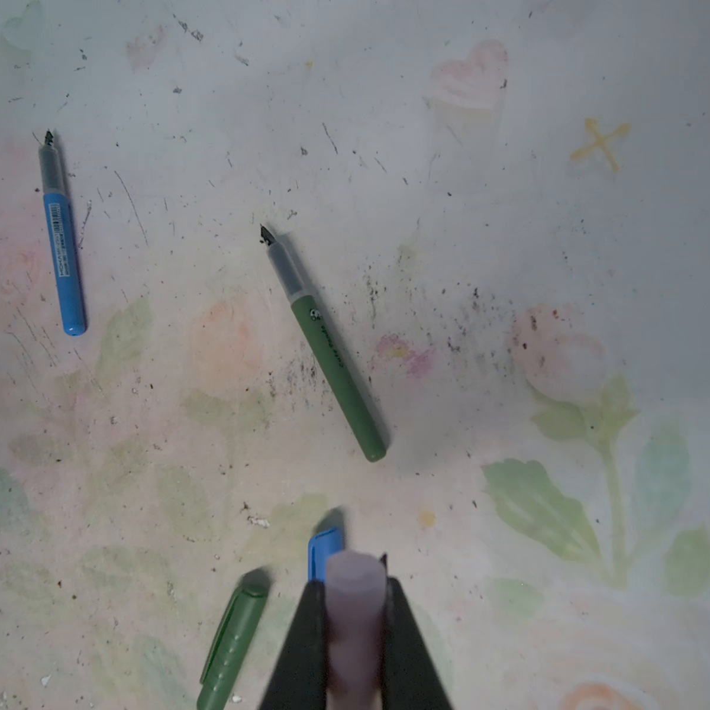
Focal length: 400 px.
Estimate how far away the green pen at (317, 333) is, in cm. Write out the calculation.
Real span ≈ 12.1 cm
Edges: (266, 228), (379, 459)
Span in the image = √((379 - 266)² + (459 - 228)²) = 257 px
Distance from the camera = focal length · real span / span in the image = 400 · 12.1 / 257 = 18.8 cm
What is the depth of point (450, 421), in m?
0.182
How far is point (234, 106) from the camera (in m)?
0.223
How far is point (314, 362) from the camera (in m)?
0.199
